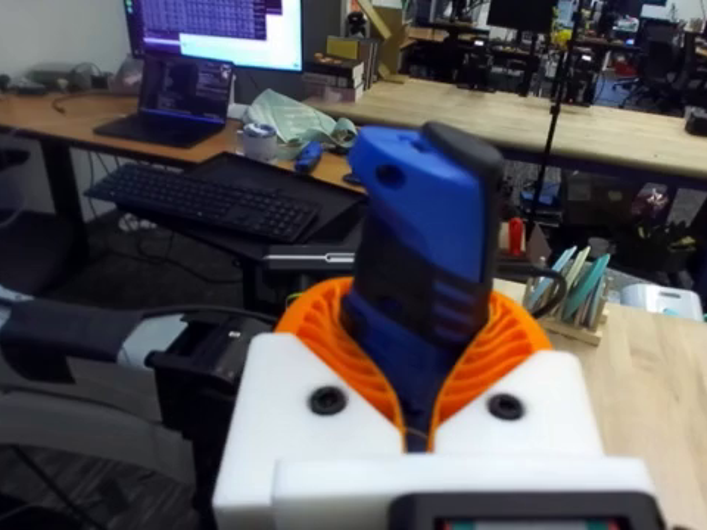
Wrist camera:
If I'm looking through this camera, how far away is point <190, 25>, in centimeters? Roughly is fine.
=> 179 centimeters, roughly.
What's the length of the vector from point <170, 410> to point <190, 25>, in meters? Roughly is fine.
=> Just about 1.70 meters.
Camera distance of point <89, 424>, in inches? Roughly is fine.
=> I'd estimate 17 inches.
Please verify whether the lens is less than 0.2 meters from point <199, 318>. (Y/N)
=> N.
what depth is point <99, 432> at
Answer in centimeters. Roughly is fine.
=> It's about 42 centimeters away.
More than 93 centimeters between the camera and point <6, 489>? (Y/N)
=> Y.
